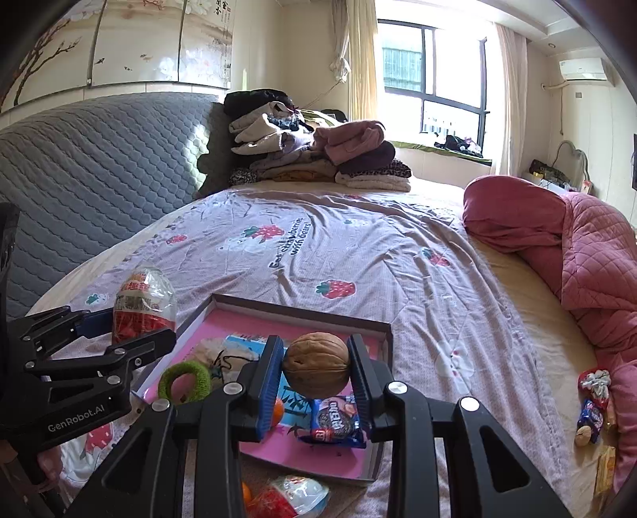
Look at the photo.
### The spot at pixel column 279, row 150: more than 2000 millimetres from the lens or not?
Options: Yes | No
No

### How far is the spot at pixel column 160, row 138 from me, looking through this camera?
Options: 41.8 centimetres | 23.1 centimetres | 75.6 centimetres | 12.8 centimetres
75.6 centimetres

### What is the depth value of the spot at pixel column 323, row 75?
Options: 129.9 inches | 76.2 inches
76.2 inches

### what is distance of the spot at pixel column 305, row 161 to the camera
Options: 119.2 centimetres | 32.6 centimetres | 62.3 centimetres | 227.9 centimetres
119.2 centimetres

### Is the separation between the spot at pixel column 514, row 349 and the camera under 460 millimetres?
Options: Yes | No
Yes

